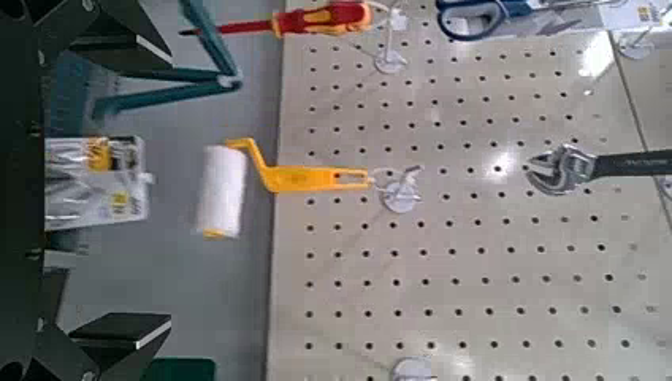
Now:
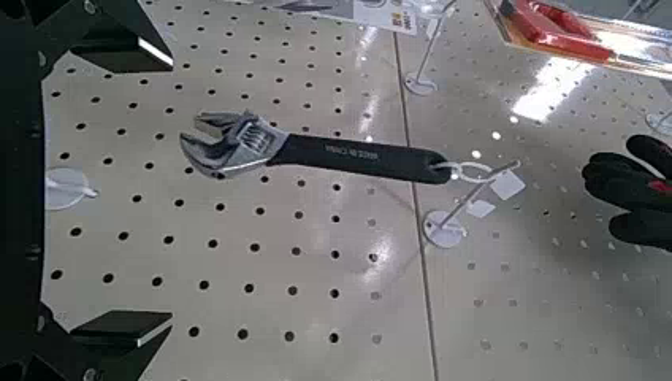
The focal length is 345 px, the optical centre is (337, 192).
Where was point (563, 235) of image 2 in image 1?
out of view
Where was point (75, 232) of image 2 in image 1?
[418, 224]
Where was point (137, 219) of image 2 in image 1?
[452, 211]
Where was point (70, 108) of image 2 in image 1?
[375, 136]
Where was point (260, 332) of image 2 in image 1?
[557, 276]
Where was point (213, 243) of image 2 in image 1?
[506, 221]
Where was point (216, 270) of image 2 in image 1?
[515, 239]
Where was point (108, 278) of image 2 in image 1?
[451, 251]
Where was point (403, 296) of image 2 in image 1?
[655, 244]
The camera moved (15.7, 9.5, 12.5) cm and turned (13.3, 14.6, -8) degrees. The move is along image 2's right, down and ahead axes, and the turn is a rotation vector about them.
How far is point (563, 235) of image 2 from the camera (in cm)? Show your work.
Same point in image 1: out of view, so can't triangulate
Depth ~ 30.7 cm
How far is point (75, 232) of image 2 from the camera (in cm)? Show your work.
Same point in image 1: (418, 224)
Lens distortion: small
With the camera's turn undone = (418, 224) rotated by (-13.3, -14.6, 8) degrees = (319, 312)
Parallax in x = 319 - 75 = 244 px
Pixels from centre = 319 - 337 = -18 px
Depth = (focal length * move right - pixels from centre * move ahead) / parallax = (345 * 15.7 - (-18) * 12.5) / 244 = (5416.5 - (-225)) / 244 = 5641.5 / 244 = 23.1 cm
